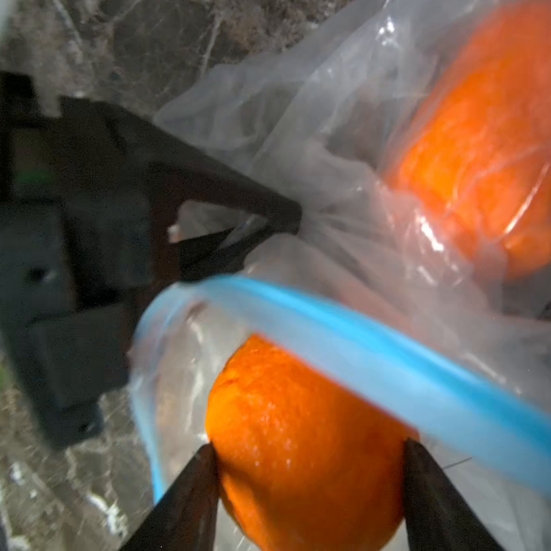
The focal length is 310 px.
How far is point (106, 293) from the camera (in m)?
0.067
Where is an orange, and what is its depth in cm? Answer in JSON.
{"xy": [308, 448], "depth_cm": 7.9}
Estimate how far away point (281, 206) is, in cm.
12.8
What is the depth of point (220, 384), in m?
0.091
